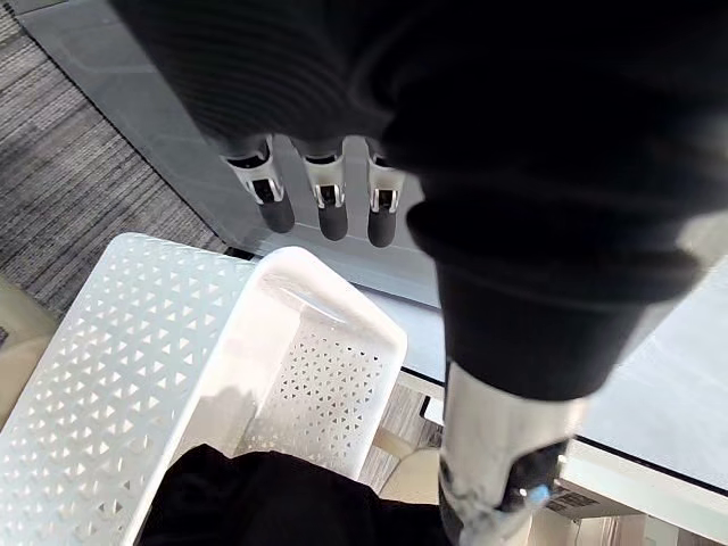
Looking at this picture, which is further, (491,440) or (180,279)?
(180,279)

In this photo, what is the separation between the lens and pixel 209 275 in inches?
7.16

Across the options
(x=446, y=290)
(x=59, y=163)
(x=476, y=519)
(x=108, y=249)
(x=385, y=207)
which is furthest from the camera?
(x=59, y=163)

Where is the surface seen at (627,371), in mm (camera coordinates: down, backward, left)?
(127, -497, -369)

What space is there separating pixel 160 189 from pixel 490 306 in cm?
73.6

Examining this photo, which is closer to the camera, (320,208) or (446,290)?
(446,290)

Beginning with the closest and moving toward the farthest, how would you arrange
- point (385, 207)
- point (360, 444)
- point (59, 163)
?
point (385, 207) < point (360, 444) < point (59, 163)

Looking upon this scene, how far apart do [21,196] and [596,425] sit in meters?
0.870

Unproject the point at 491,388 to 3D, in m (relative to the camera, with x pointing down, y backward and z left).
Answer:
(0.023, -0.075, -0.026)

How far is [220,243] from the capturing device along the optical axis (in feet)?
2.596

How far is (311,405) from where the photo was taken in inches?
15.27

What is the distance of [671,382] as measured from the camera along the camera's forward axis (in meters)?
0.479

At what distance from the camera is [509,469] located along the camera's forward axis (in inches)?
3.55

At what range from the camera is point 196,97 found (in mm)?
66

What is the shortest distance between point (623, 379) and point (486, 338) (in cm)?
56.0

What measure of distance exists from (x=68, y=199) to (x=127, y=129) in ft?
0.466

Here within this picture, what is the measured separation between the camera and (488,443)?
8.6 centimetres

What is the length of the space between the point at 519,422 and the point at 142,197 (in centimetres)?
72.5

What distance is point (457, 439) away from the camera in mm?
94

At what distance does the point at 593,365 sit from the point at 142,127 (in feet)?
2.203

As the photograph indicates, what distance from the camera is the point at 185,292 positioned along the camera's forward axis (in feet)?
0.599

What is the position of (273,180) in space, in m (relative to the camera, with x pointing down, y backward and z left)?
(-0.042, -0.140, 0.040)

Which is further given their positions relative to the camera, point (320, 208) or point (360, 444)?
point (360, 444)
